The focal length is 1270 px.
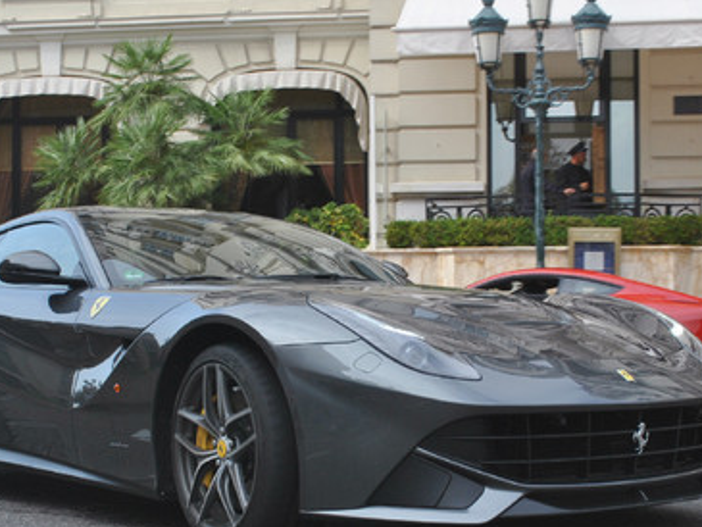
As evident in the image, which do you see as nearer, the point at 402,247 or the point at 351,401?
the point at 351,401

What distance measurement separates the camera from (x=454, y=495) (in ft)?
11.9

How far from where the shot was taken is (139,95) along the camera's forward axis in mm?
18022

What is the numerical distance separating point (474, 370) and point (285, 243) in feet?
5.75

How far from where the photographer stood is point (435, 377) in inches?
144

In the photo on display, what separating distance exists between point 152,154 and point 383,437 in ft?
46.6

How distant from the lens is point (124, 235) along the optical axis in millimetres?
5126

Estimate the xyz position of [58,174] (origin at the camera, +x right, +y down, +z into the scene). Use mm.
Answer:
(-4247, -1298, 18464)

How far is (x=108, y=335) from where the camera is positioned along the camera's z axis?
4.51 meters

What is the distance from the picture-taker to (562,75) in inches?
714

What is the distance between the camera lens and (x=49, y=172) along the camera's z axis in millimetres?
18618

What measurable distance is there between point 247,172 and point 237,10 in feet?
11.0

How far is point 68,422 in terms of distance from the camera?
15.2 feet

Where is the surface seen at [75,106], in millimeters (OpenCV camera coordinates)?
(-4703, -2677, 21787)

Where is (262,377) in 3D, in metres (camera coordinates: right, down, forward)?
(-0.27, 0.35, 3.92)

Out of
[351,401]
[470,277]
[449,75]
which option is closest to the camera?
[351,401]

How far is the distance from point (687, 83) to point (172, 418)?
48.5 ft

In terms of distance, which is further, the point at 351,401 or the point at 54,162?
the point at 54,162

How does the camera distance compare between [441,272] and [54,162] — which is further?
[54,162]

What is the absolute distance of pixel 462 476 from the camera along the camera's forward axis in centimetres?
365

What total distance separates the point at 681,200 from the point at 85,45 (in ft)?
31.7

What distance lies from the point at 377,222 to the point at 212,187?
2.44 m

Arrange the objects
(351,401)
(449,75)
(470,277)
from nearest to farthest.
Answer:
(351,401) → (470,277) → (449,75)
